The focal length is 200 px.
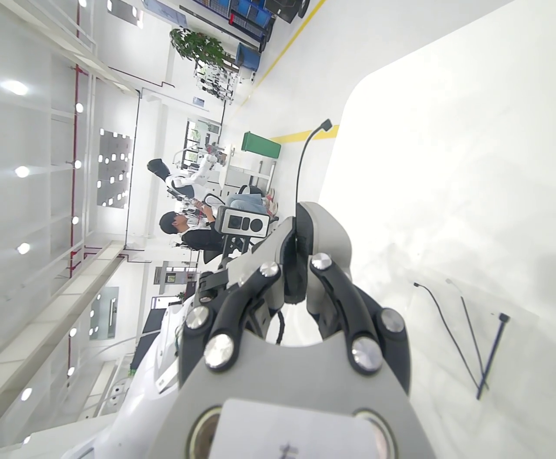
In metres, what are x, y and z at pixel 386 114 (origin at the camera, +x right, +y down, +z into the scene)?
(0.146, -0.159, 0.306)

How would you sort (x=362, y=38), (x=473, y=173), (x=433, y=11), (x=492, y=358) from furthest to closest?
(x=362, y=38), (x=433, y=11), (x=473, y=173), (x=492, y=358)

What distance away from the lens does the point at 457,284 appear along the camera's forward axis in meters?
0.190

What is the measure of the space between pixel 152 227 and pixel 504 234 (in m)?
6.834

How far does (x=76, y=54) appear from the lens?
3570mm

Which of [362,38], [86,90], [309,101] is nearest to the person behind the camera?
[362,38]

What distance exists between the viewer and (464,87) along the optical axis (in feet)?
0.704

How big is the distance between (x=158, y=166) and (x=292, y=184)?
171.1cm

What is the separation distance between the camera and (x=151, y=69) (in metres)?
4.861

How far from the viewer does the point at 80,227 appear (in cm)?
468.9

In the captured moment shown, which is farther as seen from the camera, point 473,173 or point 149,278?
point 149,278

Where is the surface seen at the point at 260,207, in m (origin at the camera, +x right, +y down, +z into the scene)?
(-0.398, -0.083, 2.259)

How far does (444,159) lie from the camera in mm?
220

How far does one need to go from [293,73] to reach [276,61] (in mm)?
1018

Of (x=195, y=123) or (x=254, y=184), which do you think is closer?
(x=254, y=184)

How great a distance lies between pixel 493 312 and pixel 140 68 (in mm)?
7128

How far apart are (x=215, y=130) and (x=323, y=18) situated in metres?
4.518

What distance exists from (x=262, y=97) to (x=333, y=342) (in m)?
4.232

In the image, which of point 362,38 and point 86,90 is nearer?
point 362,38

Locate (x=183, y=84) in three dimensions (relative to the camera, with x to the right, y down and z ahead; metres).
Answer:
(-2.962, -3.453, 5.131)

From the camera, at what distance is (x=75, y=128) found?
4.337 metres

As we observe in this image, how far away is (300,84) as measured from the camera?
229.9cm

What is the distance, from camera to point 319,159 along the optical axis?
172.7 centimetres
